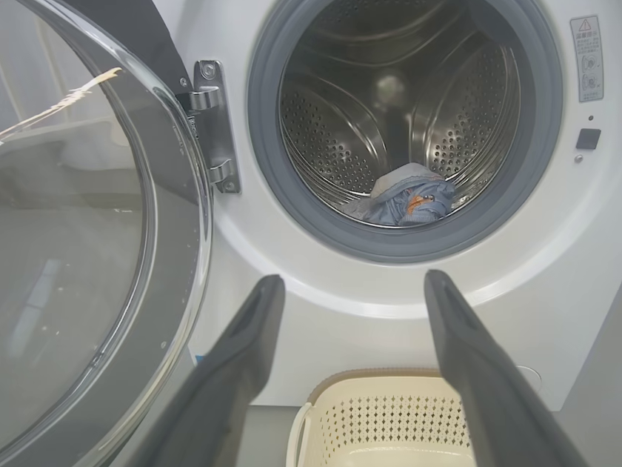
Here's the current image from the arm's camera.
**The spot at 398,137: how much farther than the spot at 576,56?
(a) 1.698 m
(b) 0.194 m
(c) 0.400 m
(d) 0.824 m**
(c) 0.400 m

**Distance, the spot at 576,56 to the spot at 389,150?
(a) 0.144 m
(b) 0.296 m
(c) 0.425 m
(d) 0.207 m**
(c) 0.425 m

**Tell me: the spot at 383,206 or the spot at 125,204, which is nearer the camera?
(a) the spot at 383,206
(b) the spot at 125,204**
(b) the spot at 125,204

